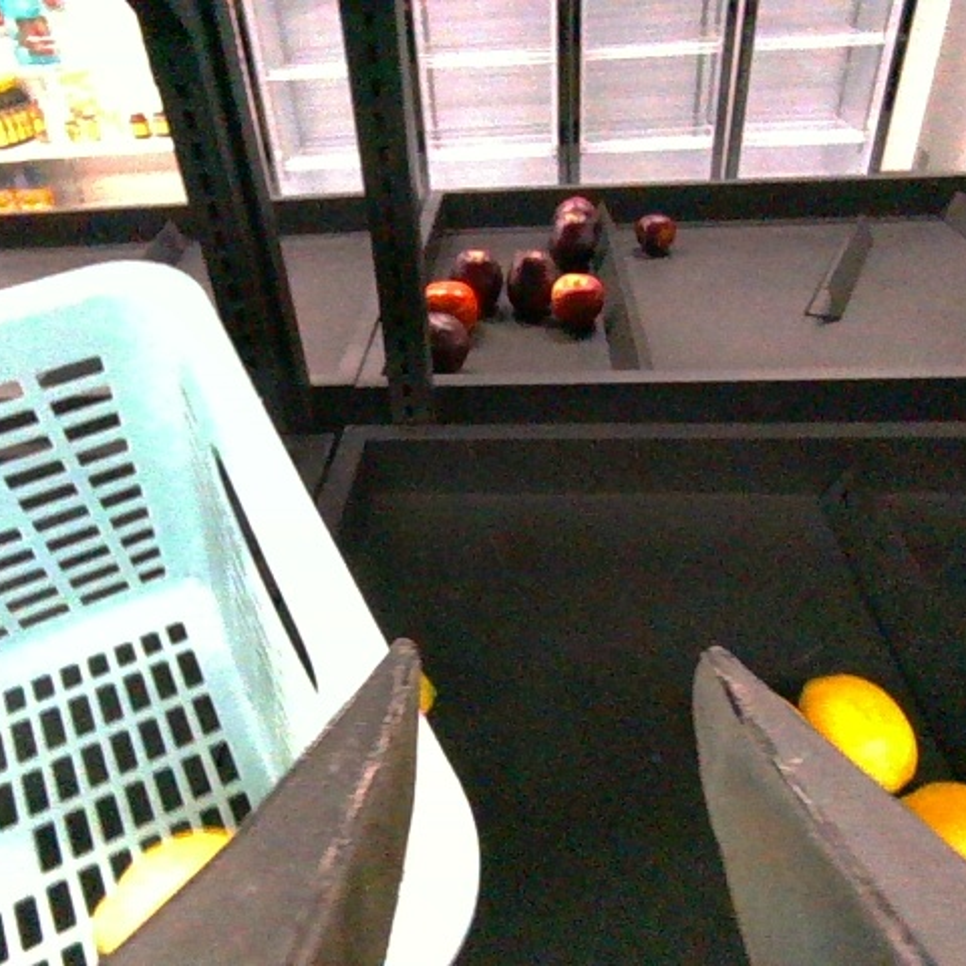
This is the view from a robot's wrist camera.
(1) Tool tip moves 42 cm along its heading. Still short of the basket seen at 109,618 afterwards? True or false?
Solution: false
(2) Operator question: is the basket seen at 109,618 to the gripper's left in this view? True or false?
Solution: true
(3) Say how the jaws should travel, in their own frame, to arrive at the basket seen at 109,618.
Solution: 20.4 cm left, 19.0 cm down, 24.4 cm forward
